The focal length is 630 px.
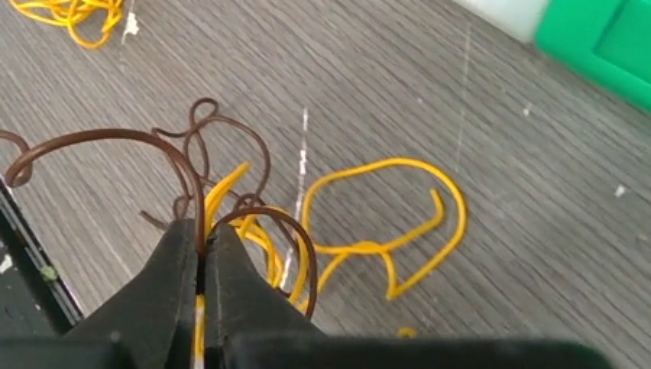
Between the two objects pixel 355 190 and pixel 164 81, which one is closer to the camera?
pixel 355 190

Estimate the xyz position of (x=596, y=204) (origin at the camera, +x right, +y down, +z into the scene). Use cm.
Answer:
(7.7, 0.6, 19.7)

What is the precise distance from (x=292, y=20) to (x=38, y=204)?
0.143 meters

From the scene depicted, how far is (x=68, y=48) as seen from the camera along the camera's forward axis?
280 mm

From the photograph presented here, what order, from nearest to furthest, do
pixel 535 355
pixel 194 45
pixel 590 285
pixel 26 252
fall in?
pixel 535 355, pixel 590 285, pixel 194 45, pixel 26 252

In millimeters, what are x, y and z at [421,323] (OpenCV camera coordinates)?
(29, 44, 208)

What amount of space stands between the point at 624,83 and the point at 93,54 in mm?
211

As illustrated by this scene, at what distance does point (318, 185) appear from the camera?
0.226 meters

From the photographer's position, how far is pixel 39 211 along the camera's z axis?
0.887ft

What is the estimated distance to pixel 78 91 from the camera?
0.894ft

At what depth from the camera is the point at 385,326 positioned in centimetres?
21.2

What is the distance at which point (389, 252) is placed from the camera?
21.5cm

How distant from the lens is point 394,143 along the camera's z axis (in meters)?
0.220

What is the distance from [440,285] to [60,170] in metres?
0.172

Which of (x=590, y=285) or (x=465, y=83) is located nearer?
(x=590, y=285)

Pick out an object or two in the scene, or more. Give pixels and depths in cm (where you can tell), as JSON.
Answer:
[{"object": "yellow cable", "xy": [384, 162]}, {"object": "brown cable", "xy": [106, 135]}, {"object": "desk", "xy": [533, 183], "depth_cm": 20.3}]

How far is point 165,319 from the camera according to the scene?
0.279 ft

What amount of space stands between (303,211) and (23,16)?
0.608 feet
